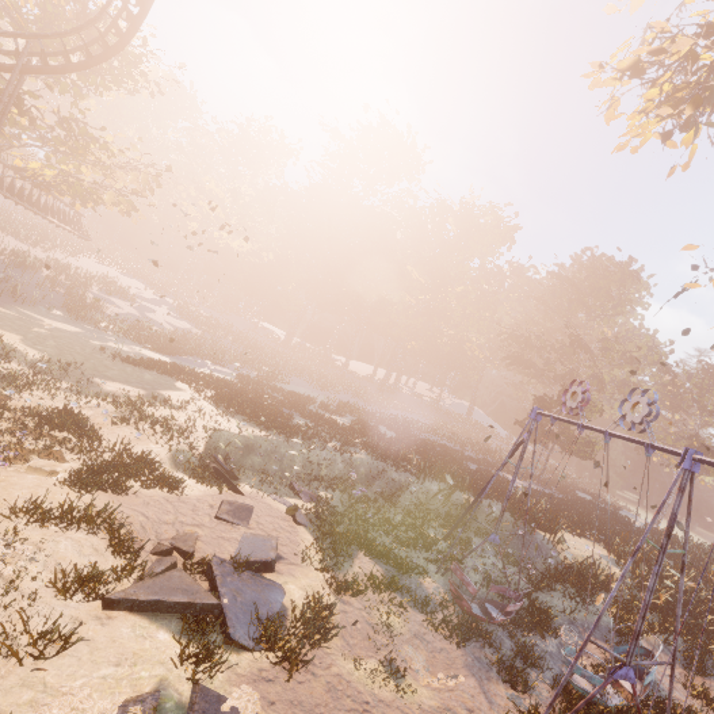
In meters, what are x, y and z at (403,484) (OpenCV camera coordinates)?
(2.37, 6.27, 21.68)

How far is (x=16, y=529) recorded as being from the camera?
8729 millimetres

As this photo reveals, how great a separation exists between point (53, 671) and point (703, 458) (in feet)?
37.5

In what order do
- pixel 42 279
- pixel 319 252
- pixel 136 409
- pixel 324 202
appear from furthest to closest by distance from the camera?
pixel 319 252
pixel 324 202
pixel 42 279
pixel 136 409

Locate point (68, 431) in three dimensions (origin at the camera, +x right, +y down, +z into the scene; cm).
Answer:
(-881, 225, 1408)

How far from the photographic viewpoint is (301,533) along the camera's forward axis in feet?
45.2

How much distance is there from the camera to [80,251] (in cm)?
5659

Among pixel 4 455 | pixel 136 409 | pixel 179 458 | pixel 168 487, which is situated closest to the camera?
pixel 4 455

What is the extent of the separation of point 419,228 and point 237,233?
26532 mm

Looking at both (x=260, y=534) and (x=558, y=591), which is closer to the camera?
(x=260, y=534)

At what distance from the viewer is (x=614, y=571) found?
61.9ft

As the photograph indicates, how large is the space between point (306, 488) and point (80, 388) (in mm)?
9882

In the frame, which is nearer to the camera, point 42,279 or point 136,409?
point 136,409

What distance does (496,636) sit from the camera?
11.3m

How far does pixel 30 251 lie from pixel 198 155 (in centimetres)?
2381

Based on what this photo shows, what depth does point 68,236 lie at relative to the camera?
58.3 meters

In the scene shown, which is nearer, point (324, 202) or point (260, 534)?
point (260, 534)

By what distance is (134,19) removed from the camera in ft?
62.6

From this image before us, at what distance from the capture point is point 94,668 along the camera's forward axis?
6.81 m

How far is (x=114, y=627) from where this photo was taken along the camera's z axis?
7.69 meters

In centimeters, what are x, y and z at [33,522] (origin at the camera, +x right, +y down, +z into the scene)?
(-626, 319, 904)

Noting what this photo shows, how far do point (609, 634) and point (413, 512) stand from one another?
8564mm

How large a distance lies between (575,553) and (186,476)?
16.7 m
